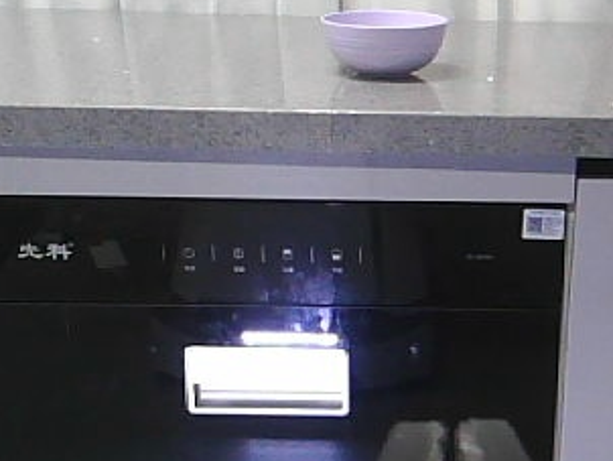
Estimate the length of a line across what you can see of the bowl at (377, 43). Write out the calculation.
Real span ~ 11.3 cm
Edges: (329, 43), (441, 43)
Span in the image = 441 - 329 = 112 px
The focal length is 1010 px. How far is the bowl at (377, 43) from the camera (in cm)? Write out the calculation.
Depth = focal length * real span / span in the image = 1010 * 11.3 / 112 = 101.9 cm
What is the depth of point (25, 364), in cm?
100.4
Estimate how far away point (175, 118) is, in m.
0.901
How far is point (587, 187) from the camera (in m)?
0.941
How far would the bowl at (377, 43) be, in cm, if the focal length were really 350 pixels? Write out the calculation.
Depth = focal length * real span / span in the image = 350 * 11.3 / 112 = 35.3 cm
